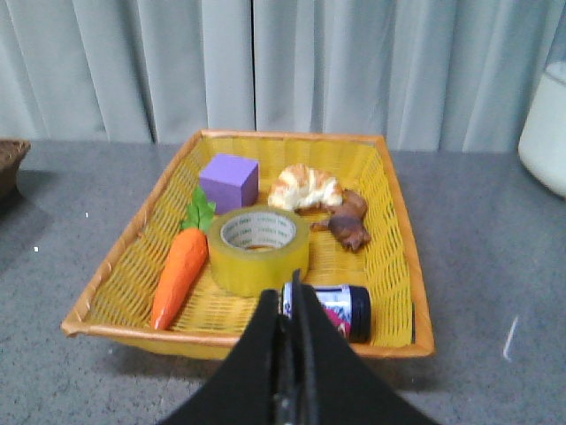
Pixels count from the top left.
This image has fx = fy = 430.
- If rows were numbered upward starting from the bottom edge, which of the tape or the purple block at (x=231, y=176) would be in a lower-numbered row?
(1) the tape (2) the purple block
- (1) the tape
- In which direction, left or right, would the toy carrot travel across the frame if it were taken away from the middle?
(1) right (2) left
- (2) left
